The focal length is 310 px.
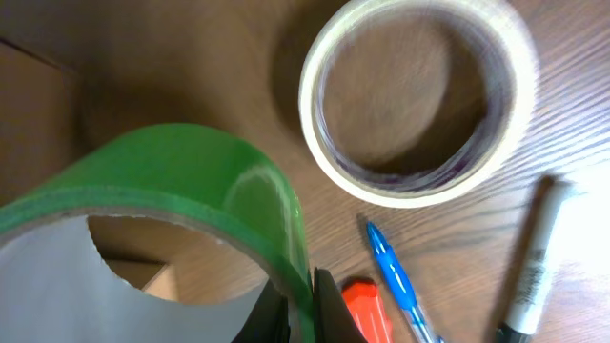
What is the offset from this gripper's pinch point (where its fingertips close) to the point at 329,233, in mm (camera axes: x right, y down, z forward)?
(16, 2, 85)

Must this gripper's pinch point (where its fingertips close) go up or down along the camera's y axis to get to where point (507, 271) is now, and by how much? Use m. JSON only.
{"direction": "down", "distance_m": 0.021}

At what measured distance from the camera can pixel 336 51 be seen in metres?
0.147

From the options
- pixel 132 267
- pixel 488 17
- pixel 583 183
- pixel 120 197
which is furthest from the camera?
pixel 132 267

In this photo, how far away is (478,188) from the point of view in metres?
0.157

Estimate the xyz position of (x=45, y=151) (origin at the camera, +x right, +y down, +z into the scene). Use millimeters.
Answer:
(-164, -12, 195)

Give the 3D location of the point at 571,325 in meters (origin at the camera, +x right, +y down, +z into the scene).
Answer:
(0.152, 0.088, 0.174)

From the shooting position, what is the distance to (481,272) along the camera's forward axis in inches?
6.77

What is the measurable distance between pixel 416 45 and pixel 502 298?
0.489 feet

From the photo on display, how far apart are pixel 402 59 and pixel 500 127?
51 millimetres

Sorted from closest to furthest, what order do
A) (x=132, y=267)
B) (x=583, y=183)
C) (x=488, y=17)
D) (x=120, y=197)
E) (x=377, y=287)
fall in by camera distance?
(x=120, y=197) < (x=488, y=17) < (x=583, y=183) < (x=377, y=287) < (x=132, y=267)

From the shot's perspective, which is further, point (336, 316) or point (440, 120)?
point (440, 120)

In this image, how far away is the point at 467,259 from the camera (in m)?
0.171

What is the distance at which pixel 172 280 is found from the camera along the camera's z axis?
21.4 cm

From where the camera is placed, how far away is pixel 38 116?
0.615 feet

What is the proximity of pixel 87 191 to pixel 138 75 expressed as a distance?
12.9 cm

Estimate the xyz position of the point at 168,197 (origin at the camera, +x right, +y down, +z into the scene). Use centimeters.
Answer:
(-2.7, 0.5, 6.2)

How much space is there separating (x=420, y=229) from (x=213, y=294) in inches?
5.64

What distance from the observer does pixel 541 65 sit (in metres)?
0.134

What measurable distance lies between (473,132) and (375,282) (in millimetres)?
101

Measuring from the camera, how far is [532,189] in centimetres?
15.2

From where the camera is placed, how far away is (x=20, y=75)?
0.591 feet

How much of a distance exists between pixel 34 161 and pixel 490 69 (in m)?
0.266

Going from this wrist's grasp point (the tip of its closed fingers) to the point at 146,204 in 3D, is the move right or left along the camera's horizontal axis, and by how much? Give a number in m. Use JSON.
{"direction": "left", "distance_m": 0.031}

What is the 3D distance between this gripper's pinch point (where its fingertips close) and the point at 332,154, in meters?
0.065

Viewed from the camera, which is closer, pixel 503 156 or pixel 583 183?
pixel 503 156

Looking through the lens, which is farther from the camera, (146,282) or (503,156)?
(146,282)
